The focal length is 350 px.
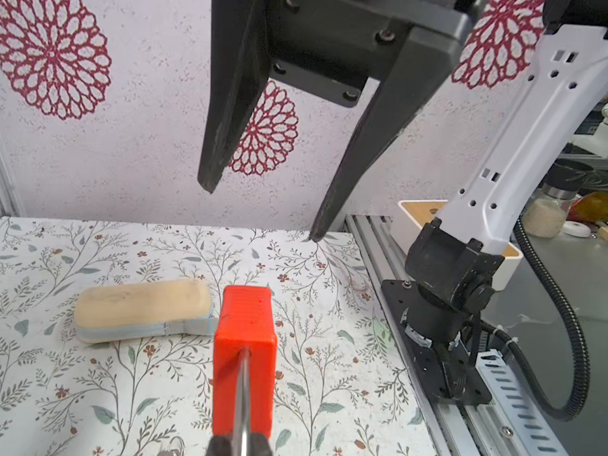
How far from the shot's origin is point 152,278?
1.702 ft

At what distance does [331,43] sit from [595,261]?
2.474 feet

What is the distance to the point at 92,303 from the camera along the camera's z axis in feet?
1.299

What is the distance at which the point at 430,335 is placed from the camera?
46.4 cm

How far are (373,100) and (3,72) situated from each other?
2.414 feet

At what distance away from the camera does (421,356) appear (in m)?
0.458

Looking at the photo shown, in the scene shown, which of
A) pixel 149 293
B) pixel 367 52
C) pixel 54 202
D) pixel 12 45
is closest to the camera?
pixel 367 52

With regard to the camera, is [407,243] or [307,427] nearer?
[307,427]

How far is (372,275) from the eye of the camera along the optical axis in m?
0.597

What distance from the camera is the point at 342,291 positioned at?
556 mm

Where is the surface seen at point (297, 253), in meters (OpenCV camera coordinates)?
(-0.017, 0.043, 0.628)

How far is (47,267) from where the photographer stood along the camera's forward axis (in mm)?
504

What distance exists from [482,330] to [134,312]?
460 mm

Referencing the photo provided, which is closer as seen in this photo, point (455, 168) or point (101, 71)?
point (101, 71)

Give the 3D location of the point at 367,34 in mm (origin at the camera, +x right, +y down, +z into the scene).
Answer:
(23, -70, 148)

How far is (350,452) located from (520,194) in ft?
0.953

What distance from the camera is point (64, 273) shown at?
0.498 metres

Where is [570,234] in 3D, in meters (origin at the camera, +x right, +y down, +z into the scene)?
(0.506, 0.018, 0.794)

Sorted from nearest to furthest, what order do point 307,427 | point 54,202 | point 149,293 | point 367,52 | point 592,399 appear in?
point 367,52, point 307,427, point 149,293, point 592,399, point 54,202

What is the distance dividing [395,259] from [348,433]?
33.1 cm

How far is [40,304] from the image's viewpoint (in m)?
0.438

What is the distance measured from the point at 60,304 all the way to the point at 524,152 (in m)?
0.582

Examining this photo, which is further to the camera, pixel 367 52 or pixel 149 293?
pixel 149 293
